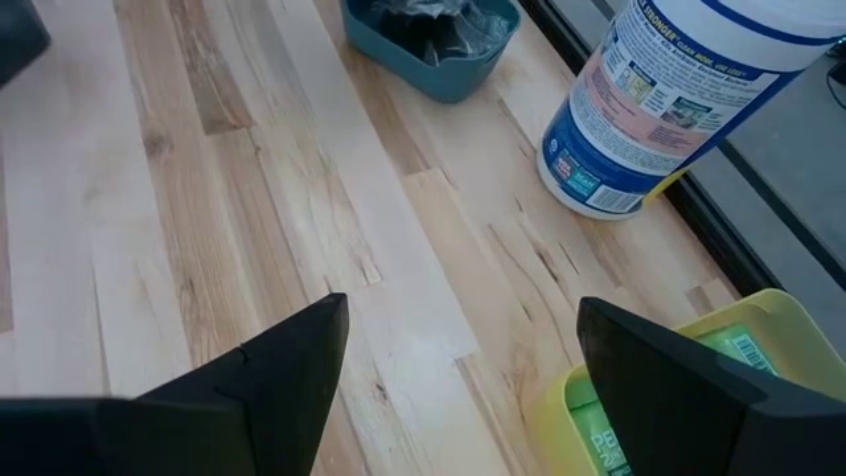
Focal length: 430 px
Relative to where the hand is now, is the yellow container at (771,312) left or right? It's right for the yellow container at (771,312).
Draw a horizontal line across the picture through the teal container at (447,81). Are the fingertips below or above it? In the picture, the fingertips are below the teal container at (447,81).
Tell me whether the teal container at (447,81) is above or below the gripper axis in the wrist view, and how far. Approximately 5.5 cm up.
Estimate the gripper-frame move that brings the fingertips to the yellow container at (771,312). Shift 21.8 cm right, 8.7 cm down and 15.0 cm forward.
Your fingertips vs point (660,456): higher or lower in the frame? In the frame, the fingertips appear higher than point (660,456).
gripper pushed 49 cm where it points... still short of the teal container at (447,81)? no
